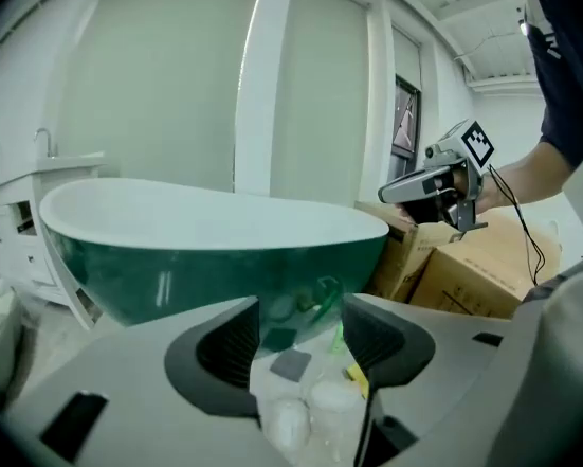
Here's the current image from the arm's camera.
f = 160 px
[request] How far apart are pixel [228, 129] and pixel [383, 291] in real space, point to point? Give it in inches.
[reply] 49.1 inches
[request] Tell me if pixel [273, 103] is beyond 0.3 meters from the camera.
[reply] Yes
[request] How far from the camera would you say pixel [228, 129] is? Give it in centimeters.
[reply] 82.4 centimeters
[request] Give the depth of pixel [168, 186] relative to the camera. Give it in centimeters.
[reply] 66.7 centimeters
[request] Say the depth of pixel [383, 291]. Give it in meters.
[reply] 0.695 meters
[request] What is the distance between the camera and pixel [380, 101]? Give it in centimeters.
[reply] 89.5 centimeters
